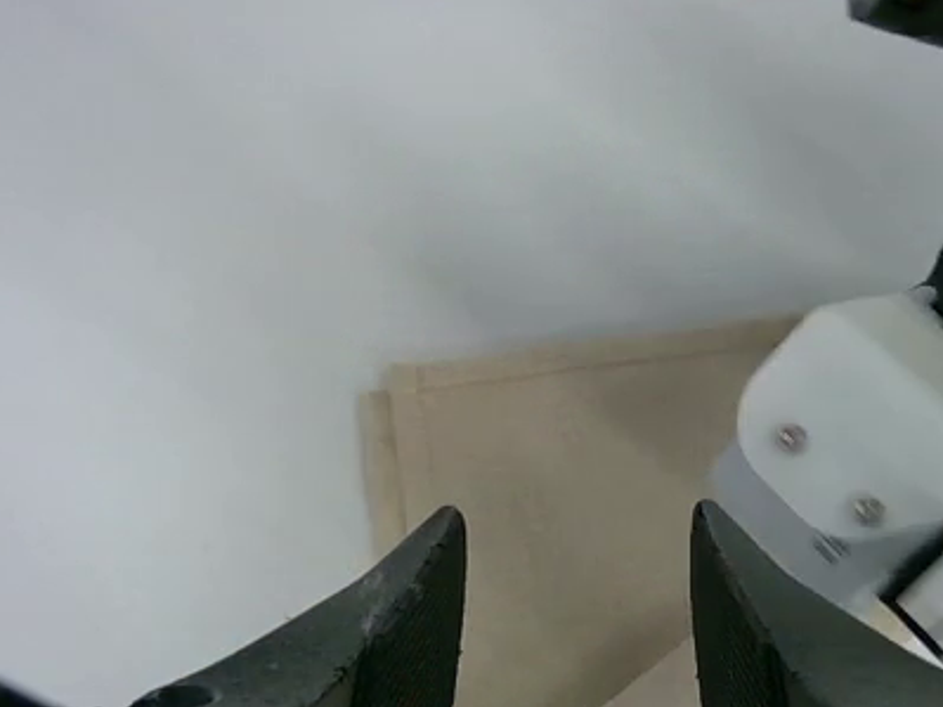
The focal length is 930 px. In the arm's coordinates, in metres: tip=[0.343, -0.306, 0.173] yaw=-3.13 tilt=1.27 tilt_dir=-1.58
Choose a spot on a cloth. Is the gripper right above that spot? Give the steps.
Cloth: pixel (575, 452)
Going straight down, the gripper lands at: (553, 656)
Error right in the image: about 0.008 m
Error up in the image: about 0.068 m
Image right, in the arm's axes = (cos(yaw), sin(yaw)) = (cos(-3.13), sin(-3.13)) = (-1.000, -0.012)
Image up, in the arm's axes = (-sin(yaw), cos(yaw)) = (0.012, -1.000)
Move = error right * image right + error up * image up = 0.008 * (-1.000, -0.012) + 0.068 * (0.012, -1.000) = (-0.007, -0.068) m
New position = tip + move = (0.343, -0.306) + (-0.007, -0.068) = (0.336, -0.374) m
Distance to move = sqrt((-0.007)^2 + (-0.068)^2) = 0.068 m
Lined up (within 0.02 m)? 0.068 >= 0.02, so no
